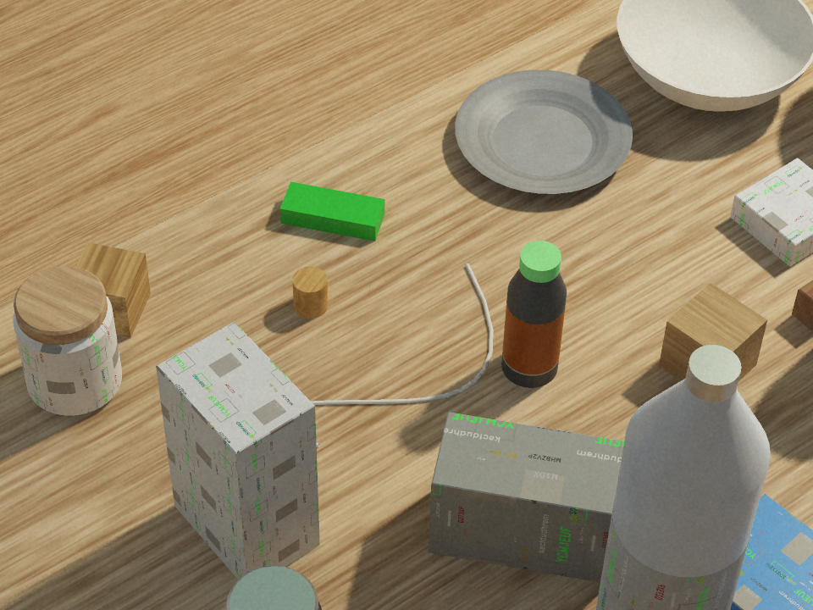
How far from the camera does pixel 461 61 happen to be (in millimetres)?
2664

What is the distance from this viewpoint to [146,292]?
153.0 centimetres

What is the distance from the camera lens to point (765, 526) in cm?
135.9

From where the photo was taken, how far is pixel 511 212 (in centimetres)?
160.8

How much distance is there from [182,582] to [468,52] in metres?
1.441

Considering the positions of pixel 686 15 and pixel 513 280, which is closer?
pixel 513 280

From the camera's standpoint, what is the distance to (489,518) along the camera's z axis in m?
1.338

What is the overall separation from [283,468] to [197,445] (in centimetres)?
6.0

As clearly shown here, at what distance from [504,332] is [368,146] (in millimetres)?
268

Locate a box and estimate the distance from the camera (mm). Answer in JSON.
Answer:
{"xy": [780, 211], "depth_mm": 1576}

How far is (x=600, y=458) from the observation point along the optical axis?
1336mm

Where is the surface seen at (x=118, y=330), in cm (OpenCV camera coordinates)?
(-22.6, 2.0, 150.9)

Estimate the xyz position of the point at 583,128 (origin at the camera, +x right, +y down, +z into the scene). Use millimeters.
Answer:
(154, -154, 1669)

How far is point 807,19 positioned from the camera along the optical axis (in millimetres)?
1695

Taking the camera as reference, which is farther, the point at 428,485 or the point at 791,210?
the point at 791,210

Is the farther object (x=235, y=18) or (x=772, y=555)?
(x=235, y=18)

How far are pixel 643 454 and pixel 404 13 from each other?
1.667 metres

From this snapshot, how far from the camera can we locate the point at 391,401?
1.472 m
